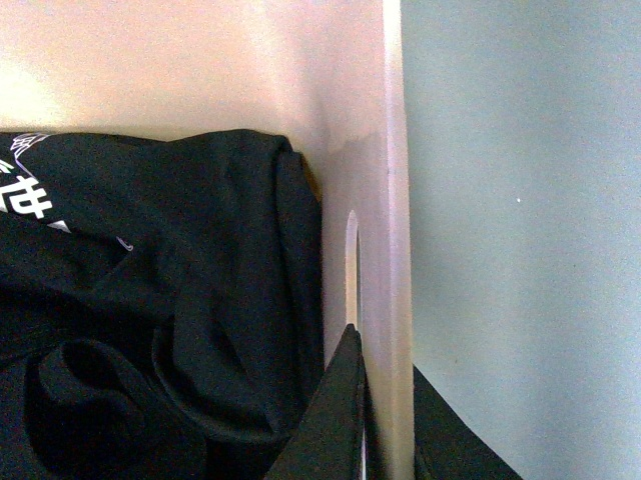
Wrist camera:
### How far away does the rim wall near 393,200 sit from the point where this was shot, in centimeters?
6.7 centimeters

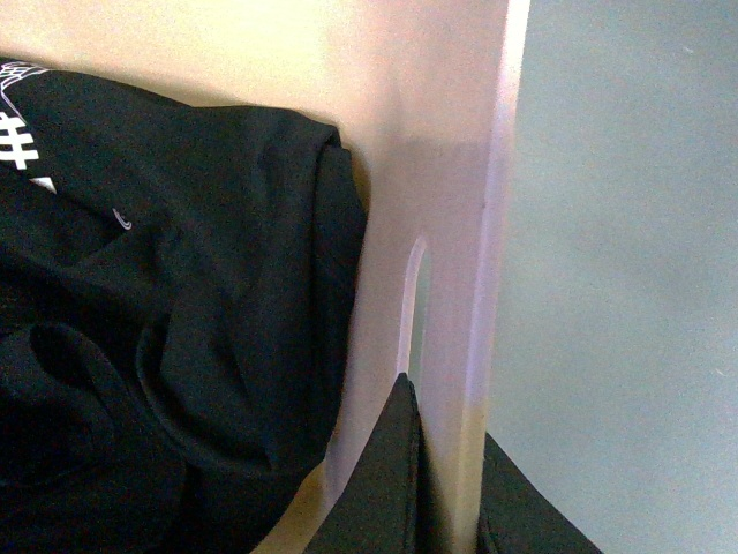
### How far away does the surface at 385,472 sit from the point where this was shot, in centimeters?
6.9 centimeters

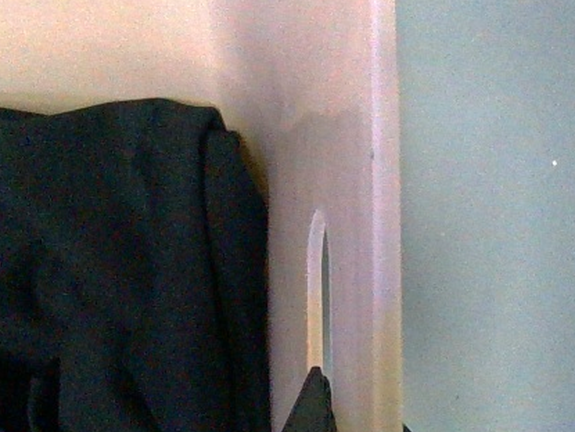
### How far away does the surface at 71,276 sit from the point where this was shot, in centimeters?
19.1 centimeters

